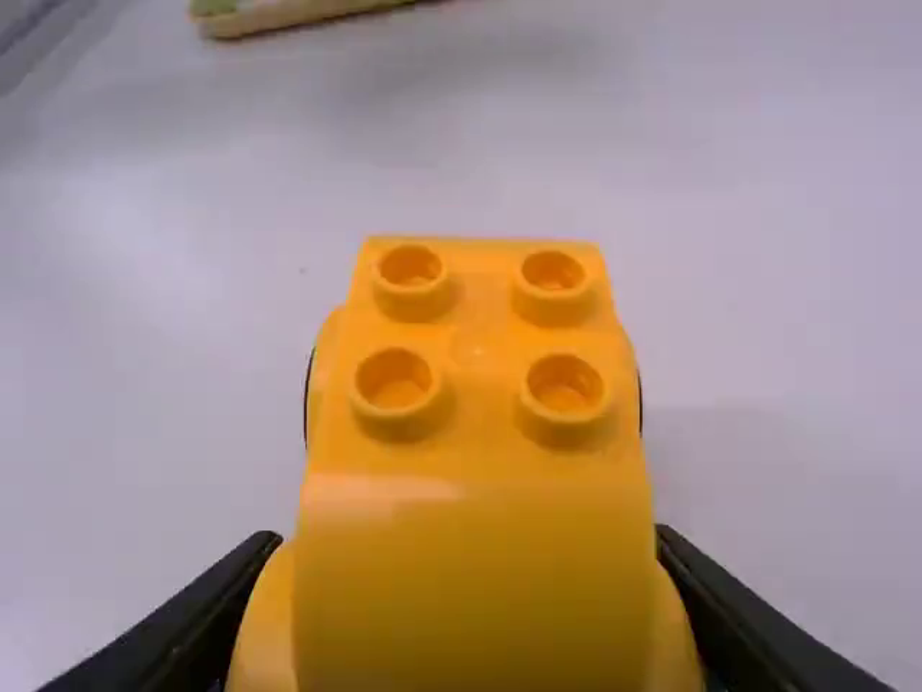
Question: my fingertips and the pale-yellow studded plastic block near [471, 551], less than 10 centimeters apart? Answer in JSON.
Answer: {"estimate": true}

